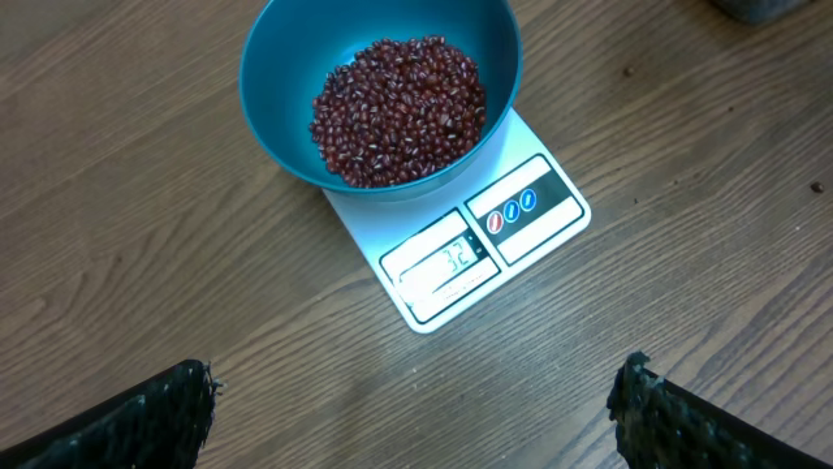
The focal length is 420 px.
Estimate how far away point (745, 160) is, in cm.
31.1
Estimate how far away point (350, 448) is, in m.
0.288
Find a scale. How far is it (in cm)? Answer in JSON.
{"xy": [447, 241], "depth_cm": 29.9}
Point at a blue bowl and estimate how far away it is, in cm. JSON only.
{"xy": [307, 34], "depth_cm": 29.3}
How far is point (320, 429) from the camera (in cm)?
29.3
